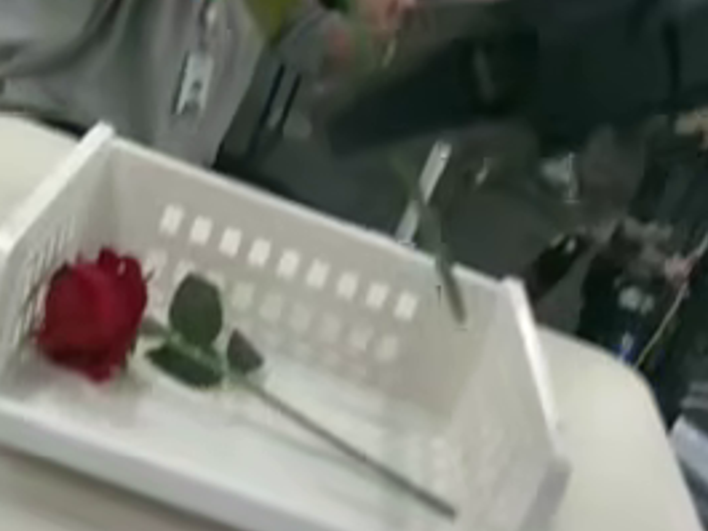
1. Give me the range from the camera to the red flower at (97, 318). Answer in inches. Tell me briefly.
Seen from the camera, the red flower at (97, 318) lies at a depth of 26.8in.
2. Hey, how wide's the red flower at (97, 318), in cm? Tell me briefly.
A grasp on the red flower at (97, 318) requires a jaw opening of about 6.3cm.
